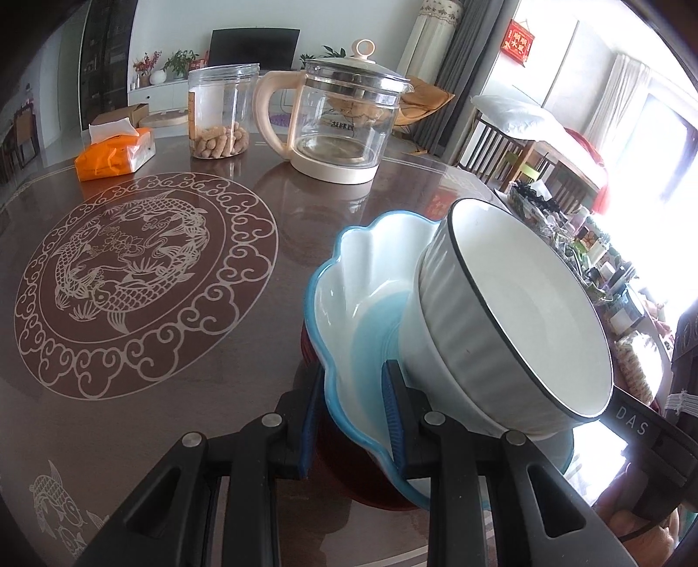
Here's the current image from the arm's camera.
The glossy brown table at (183, 340) vs pixel (384, 111), which is nearer the lens?
Answer: The glossy brown table at (183, 340)
hey which is further back, pixel (285, 182) or pixel (520, 153)
Answer: Pixel (520, 153)
How far into the scene is pixel (553, 315), counting from the camera (inches)? No need to be exact.
Answer: About 5 in
Camera-to-pixel (227, 205) range (inches)? No need to be exact.
Answer: About 11 in
What's the 3D distance pixel (285, 182) to the glossy brown table at (183, 340) (inches)? No need to be exact.
Answer: About 10 in
